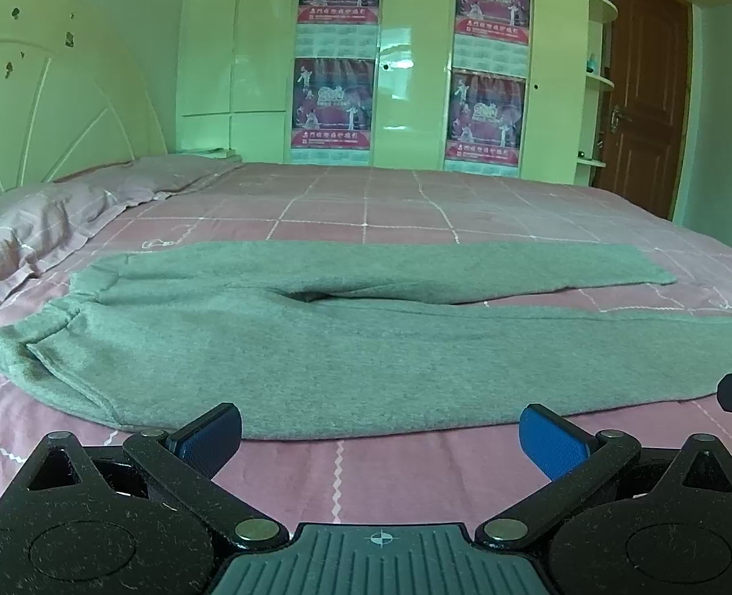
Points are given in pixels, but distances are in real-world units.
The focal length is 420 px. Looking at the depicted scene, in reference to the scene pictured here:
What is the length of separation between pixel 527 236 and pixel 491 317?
0.36 meters

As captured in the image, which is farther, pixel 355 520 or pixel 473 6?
pixel 473 6

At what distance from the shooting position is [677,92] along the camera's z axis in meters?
2.13

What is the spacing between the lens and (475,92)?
1833 millimetres

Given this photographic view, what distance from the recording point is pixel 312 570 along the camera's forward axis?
5.2 cm

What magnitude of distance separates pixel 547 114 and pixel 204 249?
192.3 cm

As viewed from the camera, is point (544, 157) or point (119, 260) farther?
point (544, 157)

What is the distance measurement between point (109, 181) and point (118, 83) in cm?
66.7

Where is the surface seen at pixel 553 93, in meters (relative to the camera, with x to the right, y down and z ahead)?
(0.924, -1.026, 1.821)

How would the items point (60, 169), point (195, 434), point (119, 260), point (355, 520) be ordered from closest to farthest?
point (195, 434), point (355, 520), point (119, 260), point (60, 169)

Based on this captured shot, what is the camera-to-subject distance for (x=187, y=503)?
0.07m

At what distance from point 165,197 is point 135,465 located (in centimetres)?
92.4

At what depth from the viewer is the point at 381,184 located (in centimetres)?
114.4

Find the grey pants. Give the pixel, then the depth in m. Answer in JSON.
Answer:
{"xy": [326, 350], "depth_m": 0.345}

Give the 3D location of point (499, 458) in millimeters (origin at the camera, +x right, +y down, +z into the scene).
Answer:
(81, 98, 239)

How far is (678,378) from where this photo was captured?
0.30 meters

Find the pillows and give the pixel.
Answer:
[3,248]

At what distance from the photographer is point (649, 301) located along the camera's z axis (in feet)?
1.60

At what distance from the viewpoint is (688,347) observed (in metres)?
0.35

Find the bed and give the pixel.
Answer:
[439, 203]
